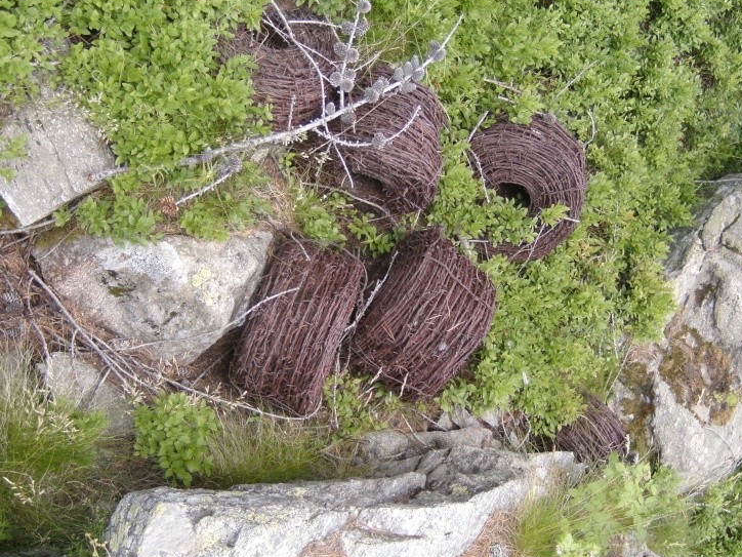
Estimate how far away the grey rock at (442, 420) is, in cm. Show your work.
Endpoints: (429, 426), (454, 426)
Physical size ≈ 19.7 cm
Size in the image = 454 - 429 = 25 px
Focal length ≈ 650 px
Depth = focal length * physical size / size in the image = 650 * 19.7 / 25 = 512.2 cm
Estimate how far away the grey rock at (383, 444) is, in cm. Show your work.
Endpoints: (358, 448), (408, 443)
Physical size ≈ 37.5 cm
Size in the image = sqrt((408 - 358)^2 + (448 - 443)^2) = 50 px
Depth = focal length * physical size / size in the image = 650 * 37.5 / 50 = 487.5 cm
